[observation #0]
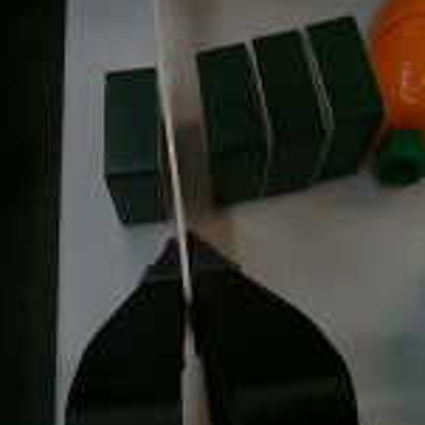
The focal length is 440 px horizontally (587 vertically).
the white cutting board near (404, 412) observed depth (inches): 7.1
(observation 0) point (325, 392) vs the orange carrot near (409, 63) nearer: point (325, 392)
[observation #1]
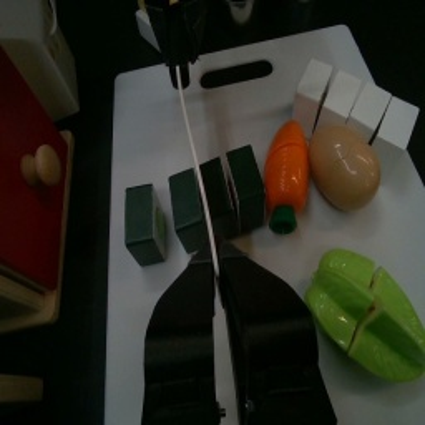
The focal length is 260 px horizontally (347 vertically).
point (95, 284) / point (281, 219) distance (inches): 6.4
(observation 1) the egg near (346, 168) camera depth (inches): 8.0
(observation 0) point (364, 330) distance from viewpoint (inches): 7.4
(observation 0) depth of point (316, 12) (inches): 9.4
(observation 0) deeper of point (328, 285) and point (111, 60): point (111, 60)
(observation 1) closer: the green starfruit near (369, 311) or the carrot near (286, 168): green starfruit
